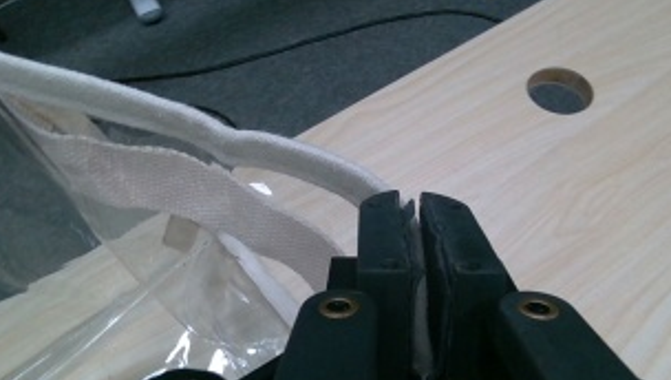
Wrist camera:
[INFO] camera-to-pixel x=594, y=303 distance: 0.266 m
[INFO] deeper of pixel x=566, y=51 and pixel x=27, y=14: pixel x=27, y=14
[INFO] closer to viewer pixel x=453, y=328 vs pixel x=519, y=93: pixel x=453, y=328
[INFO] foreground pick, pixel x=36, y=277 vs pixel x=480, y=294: pixel x=480, y=294
